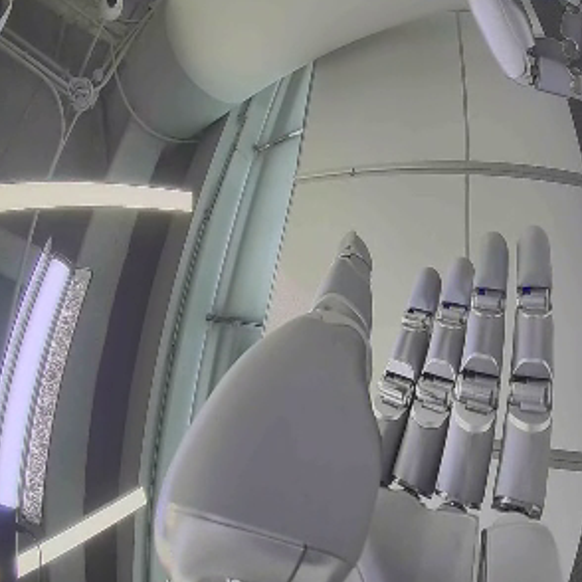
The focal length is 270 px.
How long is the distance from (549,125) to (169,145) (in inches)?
93.91

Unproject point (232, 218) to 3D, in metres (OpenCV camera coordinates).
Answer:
(-0.499, -0.490, 2.237)

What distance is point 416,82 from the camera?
103.8 centimetres

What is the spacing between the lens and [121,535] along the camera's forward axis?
1.419 metres

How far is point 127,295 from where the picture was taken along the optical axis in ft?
6.127

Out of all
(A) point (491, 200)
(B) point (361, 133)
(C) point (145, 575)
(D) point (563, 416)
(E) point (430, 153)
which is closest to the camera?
(D) point (563, 416)

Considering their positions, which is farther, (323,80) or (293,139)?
(293,139)

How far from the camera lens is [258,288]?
6.052 feet

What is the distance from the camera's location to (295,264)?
1.245m

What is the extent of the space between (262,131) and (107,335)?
177.9 cm

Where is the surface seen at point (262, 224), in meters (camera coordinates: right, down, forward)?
(-0.216, -0.390, 1.958)

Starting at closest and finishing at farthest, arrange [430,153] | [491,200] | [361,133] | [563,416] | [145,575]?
[563,416] → [491,200] → [430,153] → [361,133] → [145,575]

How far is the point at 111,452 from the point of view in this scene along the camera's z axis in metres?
1.609

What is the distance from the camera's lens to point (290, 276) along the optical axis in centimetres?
125.1

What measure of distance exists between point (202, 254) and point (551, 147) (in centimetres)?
217.9

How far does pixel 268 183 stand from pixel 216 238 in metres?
0.545

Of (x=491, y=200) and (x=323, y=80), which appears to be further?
(x=323, y=80)

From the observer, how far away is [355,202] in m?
1.117

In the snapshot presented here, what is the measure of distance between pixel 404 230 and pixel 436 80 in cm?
64.0

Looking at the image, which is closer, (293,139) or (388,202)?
(388,202)

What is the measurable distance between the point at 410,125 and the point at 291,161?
1.008m

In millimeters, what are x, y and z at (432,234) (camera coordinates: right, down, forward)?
(514, -179, 888)

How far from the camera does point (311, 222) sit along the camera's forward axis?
1239 mm
